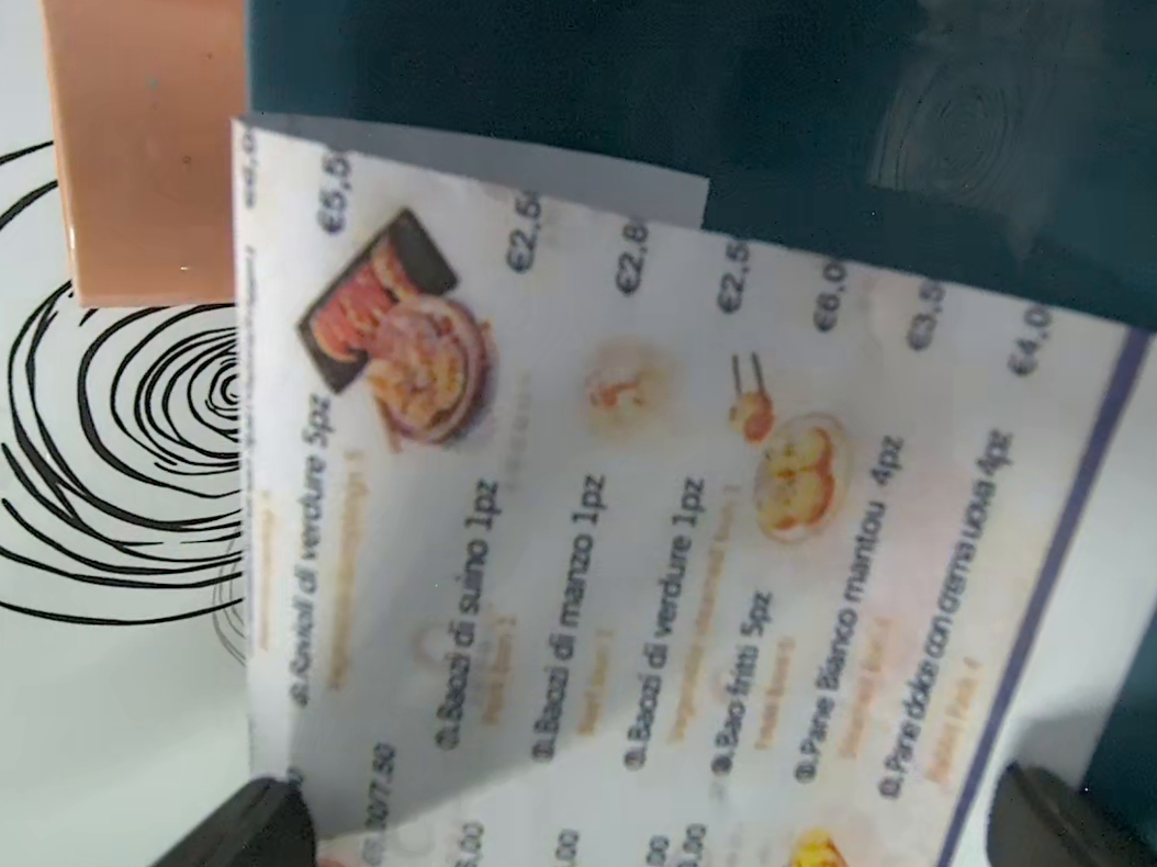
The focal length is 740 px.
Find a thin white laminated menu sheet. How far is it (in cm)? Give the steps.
Position in the image: (719, 532)
Opposite edges: (249, 581), (1079, 769)
Span in the image = sqrt((1079 - 249)**2 + (769 - 581)**2) = 851 px
Real span ~ 9.9 cm
Depth = focal length * real span / span in the image = 740 * 9.9 / 851 = 8.6 cm
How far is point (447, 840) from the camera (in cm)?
9.2
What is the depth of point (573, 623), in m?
0.09
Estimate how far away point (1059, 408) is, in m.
0.08
